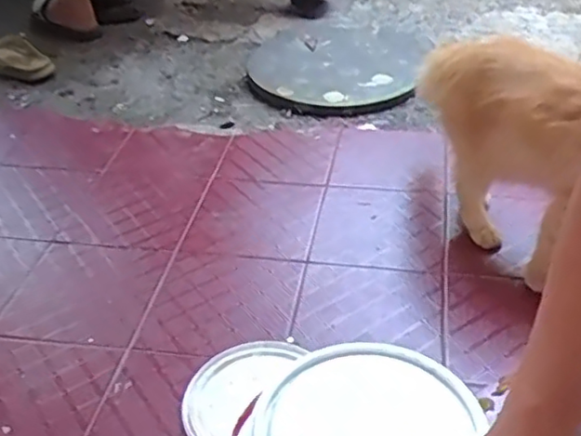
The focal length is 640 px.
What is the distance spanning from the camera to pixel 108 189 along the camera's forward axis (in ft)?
3.619

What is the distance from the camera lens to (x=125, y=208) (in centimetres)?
107.1

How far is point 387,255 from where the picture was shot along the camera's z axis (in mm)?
959

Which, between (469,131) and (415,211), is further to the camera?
(415,211)

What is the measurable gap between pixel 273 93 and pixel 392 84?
0.863 ft

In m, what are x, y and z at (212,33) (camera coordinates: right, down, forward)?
(-0.206, -0.487, 1.771)

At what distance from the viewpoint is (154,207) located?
3.516 feet

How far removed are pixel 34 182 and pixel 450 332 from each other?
76.4 centimetres

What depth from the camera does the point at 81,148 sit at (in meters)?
1.209

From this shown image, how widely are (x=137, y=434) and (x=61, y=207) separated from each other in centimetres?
49.1

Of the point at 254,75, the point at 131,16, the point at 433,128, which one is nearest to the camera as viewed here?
the point at 433,128

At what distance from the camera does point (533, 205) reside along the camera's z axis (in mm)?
1020

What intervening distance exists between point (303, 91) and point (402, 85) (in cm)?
21.7

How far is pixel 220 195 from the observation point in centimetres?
110.4

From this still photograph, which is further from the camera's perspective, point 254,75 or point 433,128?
point 254,75

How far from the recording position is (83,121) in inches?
53.52

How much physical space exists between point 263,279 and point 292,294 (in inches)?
2.01

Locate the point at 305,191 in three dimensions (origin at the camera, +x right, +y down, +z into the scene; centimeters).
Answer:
(2.6, -4.3, 109.4)

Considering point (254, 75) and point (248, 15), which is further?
point (248, 15)

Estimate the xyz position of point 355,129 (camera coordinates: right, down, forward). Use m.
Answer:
(0.131, -0.174, 1.299)

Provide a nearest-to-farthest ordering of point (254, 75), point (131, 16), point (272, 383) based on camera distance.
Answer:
point (272, 383)
point (254, 75)
point (131, 16)

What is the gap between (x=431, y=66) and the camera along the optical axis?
37.38 inches

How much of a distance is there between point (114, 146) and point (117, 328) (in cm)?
48.0
